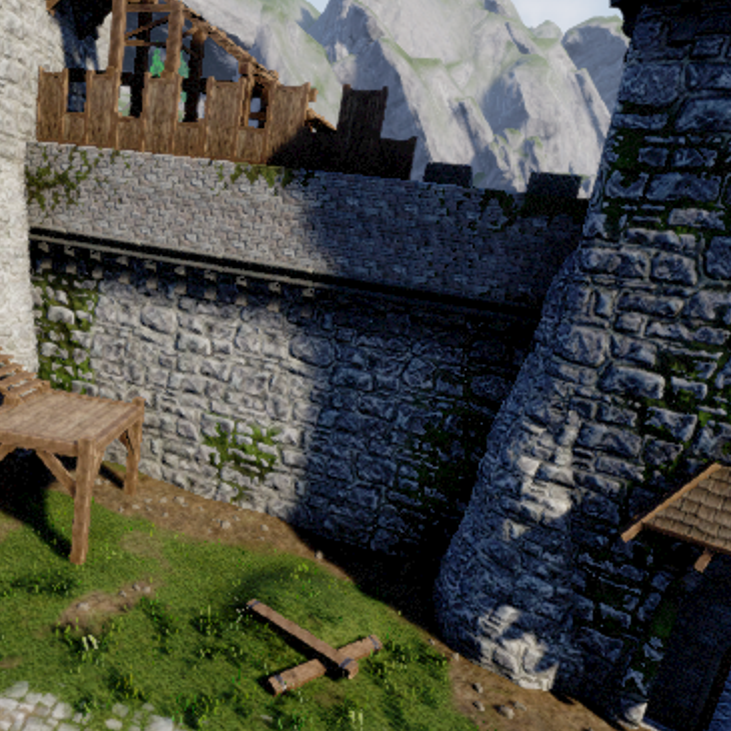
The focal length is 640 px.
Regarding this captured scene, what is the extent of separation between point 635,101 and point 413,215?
201 inches

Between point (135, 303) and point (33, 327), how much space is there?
3.33 metres

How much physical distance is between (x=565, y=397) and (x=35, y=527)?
13.5 metres

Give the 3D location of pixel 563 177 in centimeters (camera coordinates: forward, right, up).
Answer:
(1974, 539, 527)

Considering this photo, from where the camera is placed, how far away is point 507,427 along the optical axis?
15100 mm

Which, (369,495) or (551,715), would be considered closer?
(551,715)

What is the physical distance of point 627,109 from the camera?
13576mm

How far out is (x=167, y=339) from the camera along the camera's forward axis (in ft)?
62.6

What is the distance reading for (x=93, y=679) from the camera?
11.3 meters

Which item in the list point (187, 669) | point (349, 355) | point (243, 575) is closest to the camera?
point (187, 669)

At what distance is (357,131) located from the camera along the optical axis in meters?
17.2

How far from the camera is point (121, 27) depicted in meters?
19.0

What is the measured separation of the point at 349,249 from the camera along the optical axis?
16973 mm

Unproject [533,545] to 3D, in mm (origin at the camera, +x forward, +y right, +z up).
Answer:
(14644, 3537, -3977)

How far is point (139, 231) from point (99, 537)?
8.86 m

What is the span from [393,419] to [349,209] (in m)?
5.70

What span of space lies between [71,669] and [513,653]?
9.48 m

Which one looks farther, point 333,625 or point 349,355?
point 349,355

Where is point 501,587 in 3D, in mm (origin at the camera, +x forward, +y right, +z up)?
(14870, 2930, -5025)

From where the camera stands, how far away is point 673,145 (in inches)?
522

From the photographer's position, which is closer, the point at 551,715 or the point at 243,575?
the point at 551,715

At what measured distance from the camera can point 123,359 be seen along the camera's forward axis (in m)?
19.5

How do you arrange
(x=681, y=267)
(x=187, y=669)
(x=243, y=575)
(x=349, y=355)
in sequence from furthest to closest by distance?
(x=349, y=355) > (x=243, y=575) > (x=681, y=267) > (x=187, y=669)
